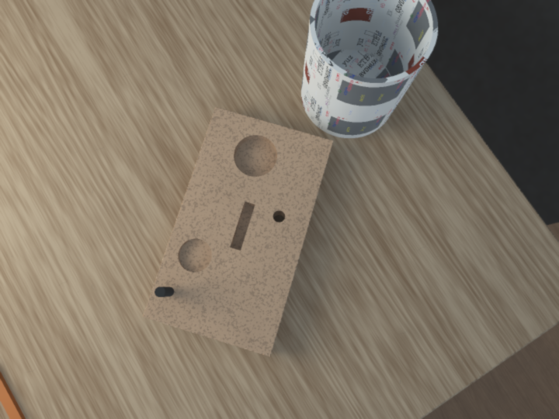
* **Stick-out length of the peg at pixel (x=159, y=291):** 3.3 cm
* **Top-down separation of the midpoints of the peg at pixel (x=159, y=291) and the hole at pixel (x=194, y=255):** 3.8 cm
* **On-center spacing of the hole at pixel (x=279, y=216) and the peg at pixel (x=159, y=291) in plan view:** 11.7 cm
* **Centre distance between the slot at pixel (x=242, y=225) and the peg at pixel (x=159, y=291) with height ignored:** 8.6 cm
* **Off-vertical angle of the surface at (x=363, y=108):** 0 deg
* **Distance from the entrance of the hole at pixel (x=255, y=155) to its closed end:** 1.1 cm
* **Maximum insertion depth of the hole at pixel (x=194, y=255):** 0.6 cm
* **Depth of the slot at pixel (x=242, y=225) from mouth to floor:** 1.0 cm
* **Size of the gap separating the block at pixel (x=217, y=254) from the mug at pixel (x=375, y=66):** 1.4 cm
